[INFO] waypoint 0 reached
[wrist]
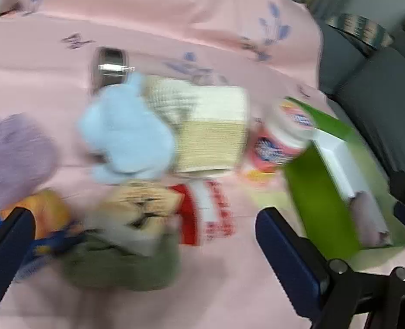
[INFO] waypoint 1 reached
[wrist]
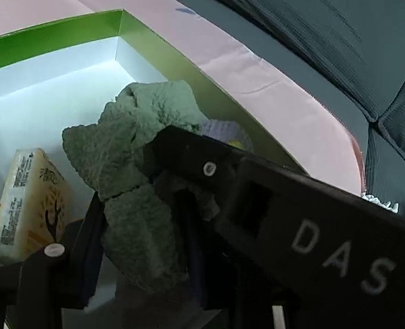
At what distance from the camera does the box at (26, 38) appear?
7.0 inches

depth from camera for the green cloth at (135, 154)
4.0 inches

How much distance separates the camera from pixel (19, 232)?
4.2 inches

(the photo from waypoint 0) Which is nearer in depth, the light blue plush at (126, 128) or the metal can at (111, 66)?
the light blue plush

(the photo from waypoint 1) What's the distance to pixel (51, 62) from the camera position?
8.6 inches

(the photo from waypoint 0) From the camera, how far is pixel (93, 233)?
7.0 inches

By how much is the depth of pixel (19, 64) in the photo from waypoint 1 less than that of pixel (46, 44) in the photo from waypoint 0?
5.6 inches

